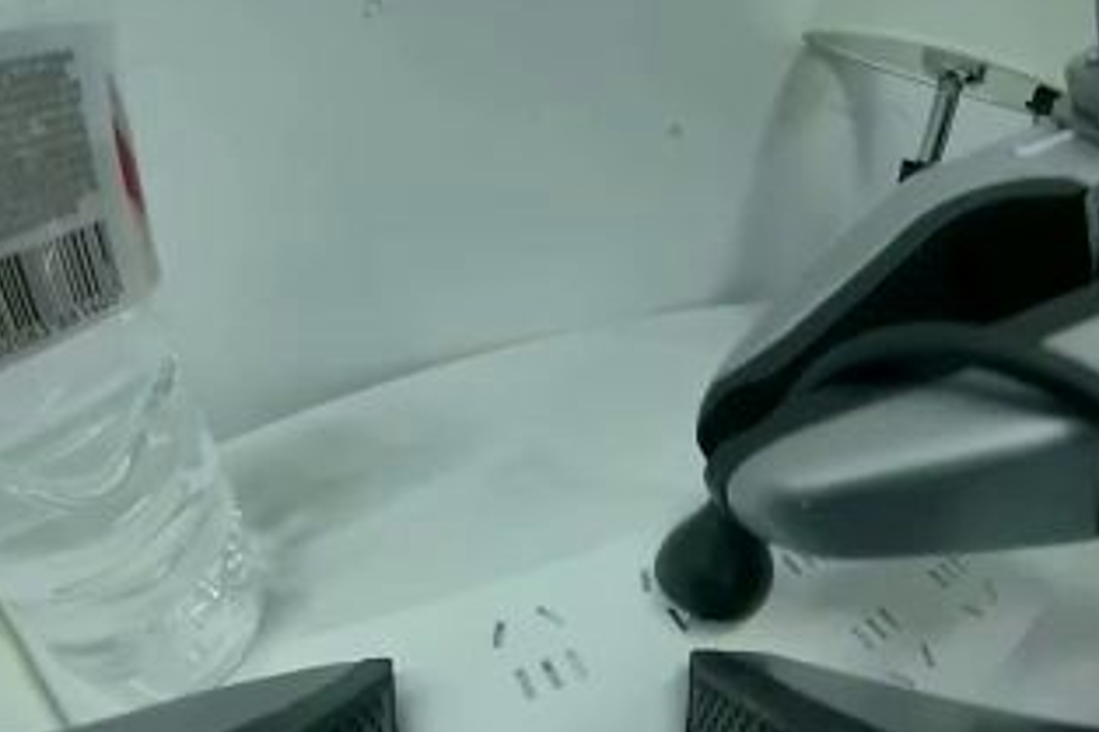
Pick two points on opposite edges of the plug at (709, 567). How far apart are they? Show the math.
Real size ≈ 2.5 cm
Edges: (672, 531), (752, 610)
Apparent size = √((752 − 672)² + (610 − 531)²) = 112 px
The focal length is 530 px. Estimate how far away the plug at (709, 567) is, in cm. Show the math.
Distance from the camera = focal length × real size / apparent size = 530 × 2.5 / 112 = 11.8 cm
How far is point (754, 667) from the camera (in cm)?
8.4
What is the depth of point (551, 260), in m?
0.290
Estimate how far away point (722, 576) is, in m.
0.108
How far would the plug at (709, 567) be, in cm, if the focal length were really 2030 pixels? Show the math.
Distance from the camera = focal length × real size / apparent size = 2030 × 2.5 / 112 = 45.3 cm
